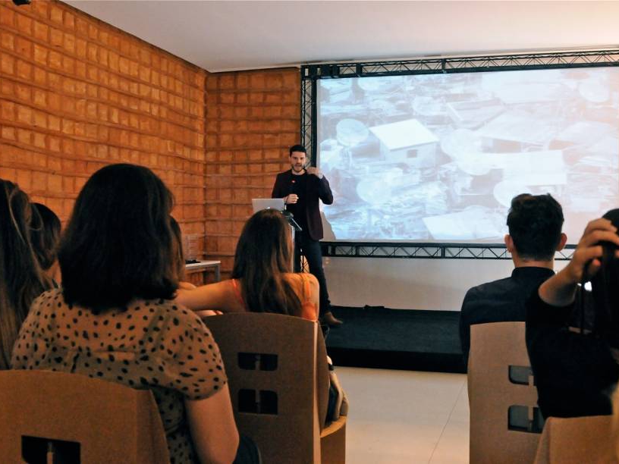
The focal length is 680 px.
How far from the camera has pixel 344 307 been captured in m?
7.49

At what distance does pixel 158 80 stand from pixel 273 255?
494 centimetres

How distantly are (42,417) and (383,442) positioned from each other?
246cm

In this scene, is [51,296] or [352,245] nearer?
[51,296]

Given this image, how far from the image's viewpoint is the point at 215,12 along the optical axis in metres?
5.60

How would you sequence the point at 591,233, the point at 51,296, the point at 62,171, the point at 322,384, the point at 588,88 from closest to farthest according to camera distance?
the point at 591,233 → the point at 51,296 → the point at 322,384 → the point at 62,171 → the point at 588,88

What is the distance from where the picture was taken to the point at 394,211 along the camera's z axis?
7.16 metres

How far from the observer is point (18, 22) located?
16.2ft

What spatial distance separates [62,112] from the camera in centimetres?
543

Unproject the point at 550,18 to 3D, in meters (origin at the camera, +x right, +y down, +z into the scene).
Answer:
(2.04, -1.81, 5.75)

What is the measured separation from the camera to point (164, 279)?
1.36 m

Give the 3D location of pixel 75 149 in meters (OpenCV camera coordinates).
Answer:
(-1.94, -0.68, 5.60)

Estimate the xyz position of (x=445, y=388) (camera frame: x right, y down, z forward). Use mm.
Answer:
(906, 1043, 4514)

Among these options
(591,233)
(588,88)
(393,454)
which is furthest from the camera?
(588,88)

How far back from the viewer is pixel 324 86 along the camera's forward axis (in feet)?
24.4

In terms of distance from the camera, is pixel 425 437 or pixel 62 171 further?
pixel 62 171

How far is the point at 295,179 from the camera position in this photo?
6472mm

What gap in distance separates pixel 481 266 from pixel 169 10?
396 cm

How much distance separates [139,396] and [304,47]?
5990 mm

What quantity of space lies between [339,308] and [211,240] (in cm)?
167

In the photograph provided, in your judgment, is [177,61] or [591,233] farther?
[177,61]

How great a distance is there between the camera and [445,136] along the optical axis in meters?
7.04

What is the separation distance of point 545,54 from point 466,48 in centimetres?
83
